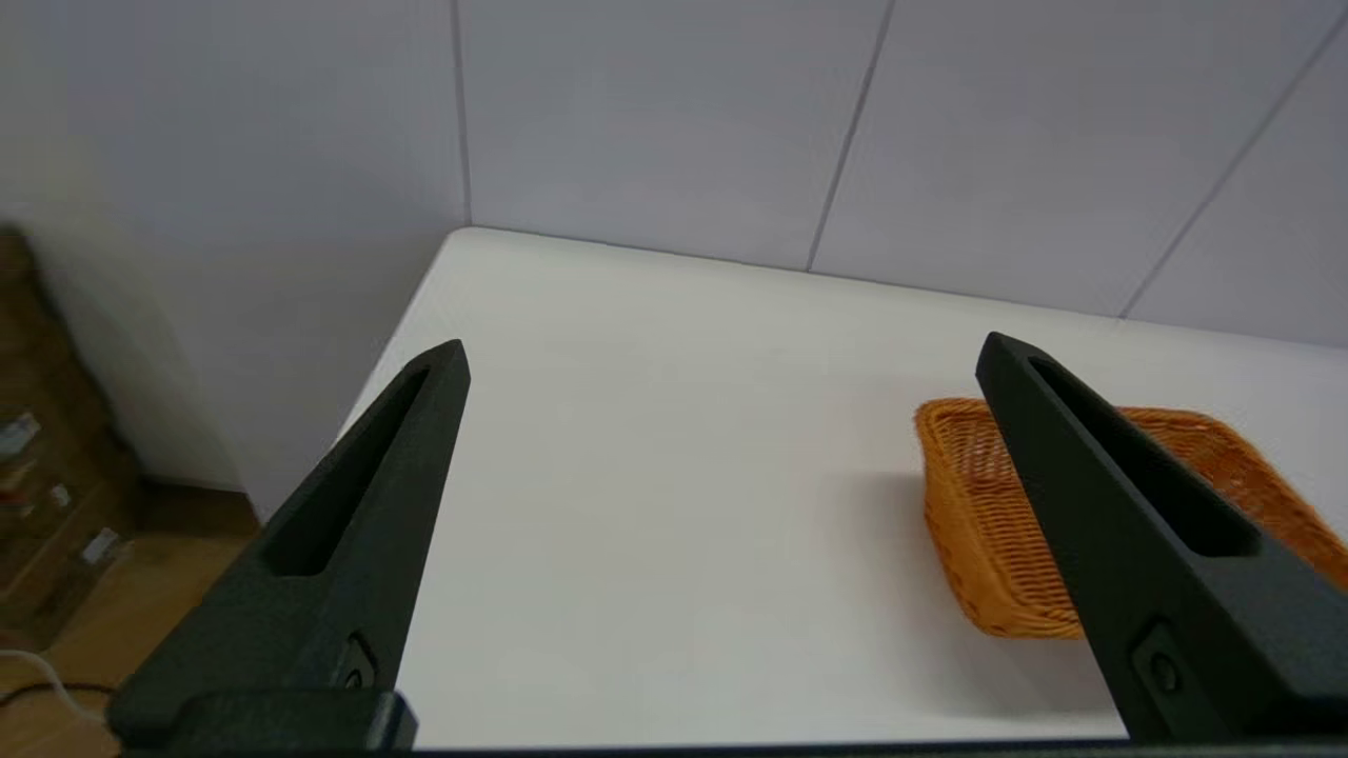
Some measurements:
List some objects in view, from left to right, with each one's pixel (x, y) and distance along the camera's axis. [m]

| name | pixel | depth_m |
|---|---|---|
| brown cardboard box | [34, 606] | 1.068 |
| orange wicker basket | [995, 557] | 0.425 |

